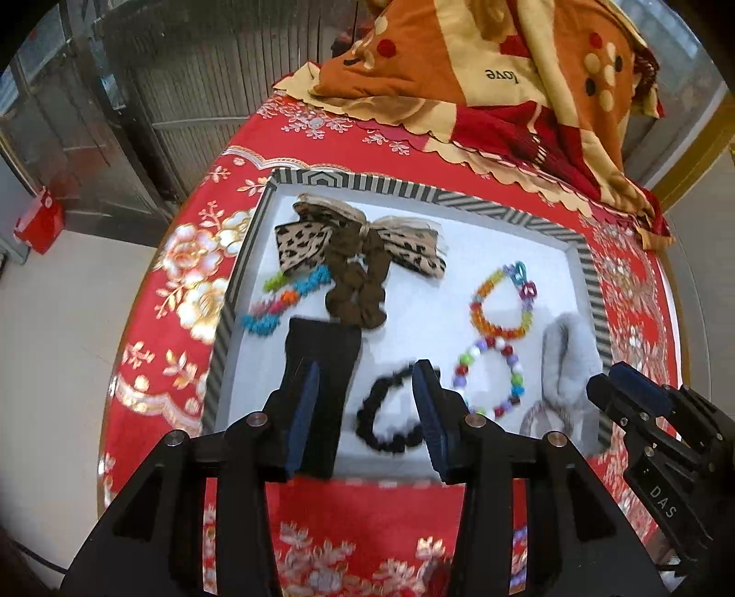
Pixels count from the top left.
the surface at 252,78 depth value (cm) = 50.6
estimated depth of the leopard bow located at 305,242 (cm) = 22.0
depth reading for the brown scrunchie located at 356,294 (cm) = 19.2
